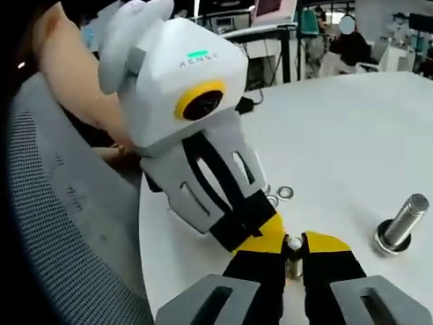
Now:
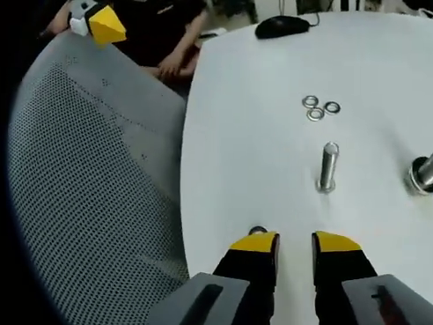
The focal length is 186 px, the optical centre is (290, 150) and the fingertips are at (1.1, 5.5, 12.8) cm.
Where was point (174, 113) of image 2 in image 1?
[128, 202]
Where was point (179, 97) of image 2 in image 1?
[132, 186]
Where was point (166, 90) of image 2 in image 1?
[118, 176]
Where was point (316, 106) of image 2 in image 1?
[269, 193]
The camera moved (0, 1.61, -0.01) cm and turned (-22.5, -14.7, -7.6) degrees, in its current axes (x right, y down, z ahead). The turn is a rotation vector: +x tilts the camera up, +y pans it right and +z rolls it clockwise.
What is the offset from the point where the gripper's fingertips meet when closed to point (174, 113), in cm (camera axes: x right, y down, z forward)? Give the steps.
In image 1: (128, 202)
Lens distortion: too large to triangulate
Estimated depth ≈ 22.6 cm
Right of the camera ≈ -16.6 cm
Down from the camera ≈ -5.3 cm
From the fingertips = (right, down, depth) − fingertips = (-16.6, -5.3, 22.6) − (1.1, 5.5, 12.8) = (-17.7, -10.8, 9.8) cm
Between the fingers? no
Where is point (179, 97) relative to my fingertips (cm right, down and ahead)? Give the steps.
In image 1: (132, 186)
Lens distortion: too large to triangulate
Estimated depth ≈ 24.1 cm
Right of the camera ≈ -16.9 cm
Down from the camera ≈ -8.1 cm
From the fingertips = (right, down, depth) − fingertips = (-16.9, -8.1, 24.1) − (1.1, 5.5, 12.8) = (-18.0, -13.6, 11.3) cm
Between the fingers? no
